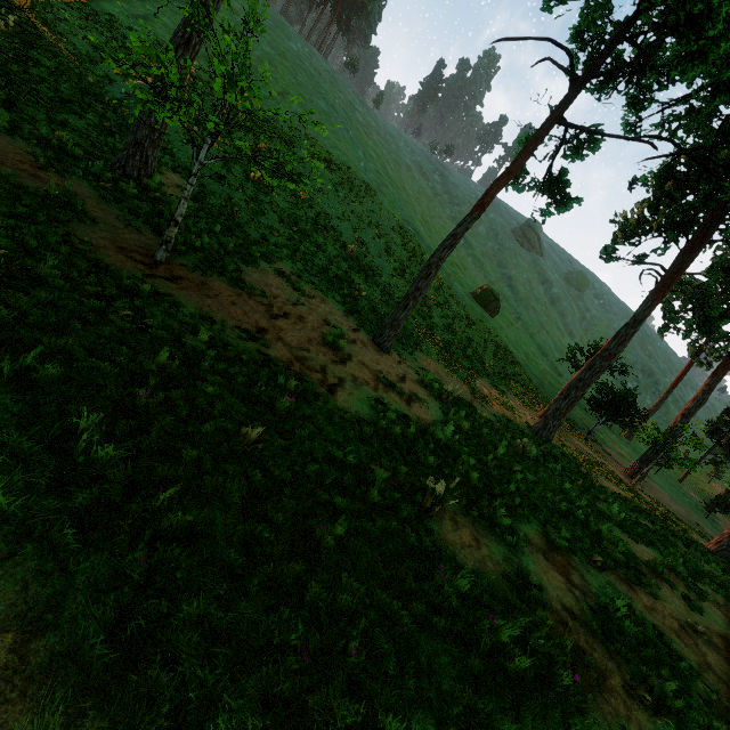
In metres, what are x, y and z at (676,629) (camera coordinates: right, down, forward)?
(6.24, 5.28, 7.30)

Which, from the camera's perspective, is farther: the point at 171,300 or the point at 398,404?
the point at 398,404

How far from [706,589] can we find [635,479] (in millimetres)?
16346

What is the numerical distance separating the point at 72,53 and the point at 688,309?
2627 inches

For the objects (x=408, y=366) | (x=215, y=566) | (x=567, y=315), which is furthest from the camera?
(x=567, y=315)

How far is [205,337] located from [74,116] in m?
12.5

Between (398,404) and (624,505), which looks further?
(624,505)

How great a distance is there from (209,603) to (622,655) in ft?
20.6

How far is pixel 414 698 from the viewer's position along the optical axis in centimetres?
345

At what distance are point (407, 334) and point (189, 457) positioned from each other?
1658 cm

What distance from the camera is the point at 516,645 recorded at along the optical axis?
177 inches

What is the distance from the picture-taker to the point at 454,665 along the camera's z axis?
4.01 meters

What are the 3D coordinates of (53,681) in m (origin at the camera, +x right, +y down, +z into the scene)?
(-1.91, 1.94, 2.24)

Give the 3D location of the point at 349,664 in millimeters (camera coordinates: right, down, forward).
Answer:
(-138, 2687, 3275)

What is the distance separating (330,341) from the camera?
1010 centimetres

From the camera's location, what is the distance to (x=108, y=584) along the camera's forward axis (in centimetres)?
279

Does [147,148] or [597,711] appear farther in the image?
[147,148]

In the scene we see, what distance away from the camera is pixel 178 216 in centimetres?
792

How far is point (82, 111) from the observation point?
13.1 meters

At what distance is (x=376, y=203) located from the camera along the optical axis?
33.8 m

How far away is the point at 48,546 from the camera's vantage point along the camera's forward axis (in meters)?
2.76

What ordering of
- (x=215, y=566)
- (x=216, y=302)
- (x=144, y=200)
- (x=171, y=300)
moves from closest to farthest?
(x=215, y=566) → (x=171, y=300) → (x=216, y=302) → (x=144, y=200)

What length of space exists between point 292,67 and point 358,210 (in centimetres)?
3109
